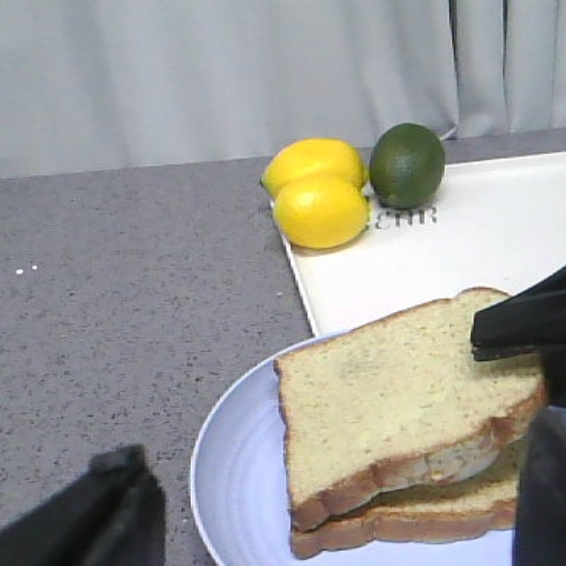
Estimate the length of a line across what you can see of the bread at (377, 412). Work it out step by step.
Real size ≈ 13.0 cm
Endpoints: (284, 444), (537, 358)
Size in the image = √((537 − 284)² + (444 − 358)²) = 267 px
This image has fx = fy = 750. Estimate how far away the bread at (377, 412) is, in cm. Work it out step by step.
Depth = focal length × real size / size in the image = 750 × 13.0 / 267 = 36.5 cm
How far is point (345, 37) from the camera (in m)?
0.72
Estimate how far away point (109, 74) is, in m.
0.69
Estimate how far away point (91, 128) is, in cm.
71.6
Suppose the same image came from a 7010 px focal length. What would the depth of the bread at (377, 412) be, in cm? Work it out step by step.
Depth = focal length × real size / size in the image = 7010 × 13.0 / 267 = 341.3 cm
